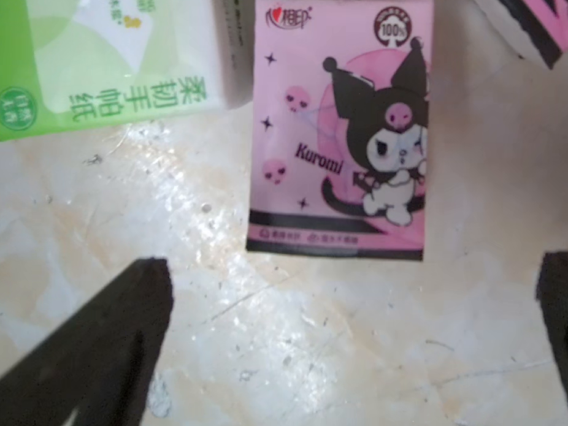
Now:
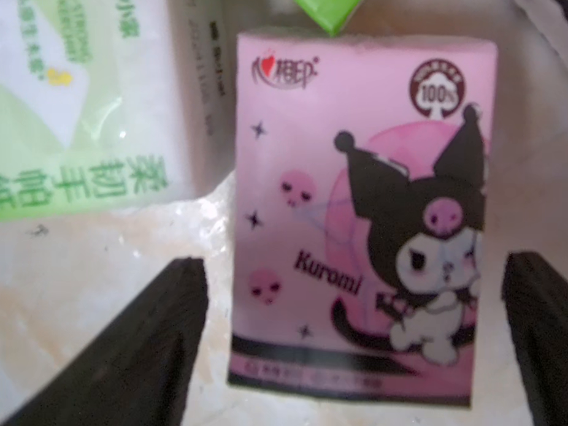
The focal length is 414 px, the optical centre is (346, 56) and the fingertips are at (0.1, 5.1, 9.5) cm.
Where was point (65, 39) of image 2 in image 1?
out of view
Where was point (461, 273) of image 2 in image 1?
[412, 157]
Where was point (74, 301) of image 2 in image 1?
[121, 215]
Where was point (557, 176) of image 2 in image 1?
[490, 108]
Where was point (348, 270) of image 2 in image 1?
[333, 156]
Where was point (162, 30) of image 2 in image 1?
out of view
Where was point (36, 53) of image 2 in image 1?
[116, 5]
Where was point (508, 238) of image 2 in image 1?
[457, 156]
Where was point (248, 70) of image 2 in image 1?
[262, 17]
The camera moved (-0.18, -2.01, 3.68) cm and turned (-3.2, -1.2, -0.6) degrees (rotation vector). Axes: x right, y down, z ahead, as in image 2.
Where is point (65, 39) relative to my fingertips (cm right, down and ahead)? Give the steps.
Match in image 1: out of view, so can't triangulate
Estimated depth ≈ 8.1 cm
Right of the camera = (x - centre x) × depth / focal length = (65 - 346) × 8.1 / 414 = -5.5 cm
Down from the camera = (y - centre y) × depth / focal length = (39 - 56) × 8.1 / 414 = -0.3 cm
From the fingertips = (right, down, depth) - fingertips = (-5.5, -0.3, 8.1) - (0.1, 5.1, 9.5) = (-5.6, -5.4, -1.4) cm
Between the fingers? no
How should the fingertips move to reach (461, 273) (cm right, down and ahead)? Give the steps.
Match in image 1: (412, 157)
Lens distortion: small
Corrected for the turn = (412, 157) rotated by (3.2, 1.2, 0.6) degrees = (419, 134)
Parallax in y = 134 - 273 = -139 px
Pixels from centre = 134 - 56 = 78 px
Depth = (focal length × move down - pixels from centre × move ahead) / parallax = (414 × (-2.01) - 78 × 3.68) / (-139) = (-832.14 - 287.04) / (-139) = -1119.18 / (-139) = 8.1 cm
Right of the camera ≈ 2.2 cm
Down from the camera ≈ 4.0 cm
From the fingertips = (right, down, depth) - fingertips = (2.2, 4.0, 8.1) - (0.1, 5.1, 9.5) = (2.1, -1.1, -1.4) cm
Between the fingers? maybe
